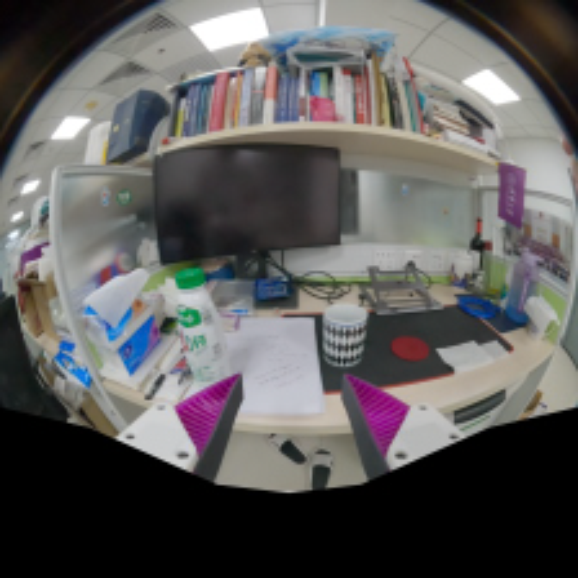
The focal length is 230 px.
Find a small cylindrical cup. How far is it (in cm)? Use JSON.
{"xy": [344, 331], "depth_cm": 36.5}
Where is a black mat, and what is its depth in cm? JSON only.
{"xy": [427, 339], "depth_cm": 44.1}
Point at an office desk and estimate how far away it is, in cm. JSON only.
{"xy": [414, 388], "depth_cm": 31.0}
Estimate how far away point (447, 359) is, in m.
0.36
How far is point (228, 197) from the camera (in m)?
0.58
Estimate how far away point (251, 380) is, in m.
0.35
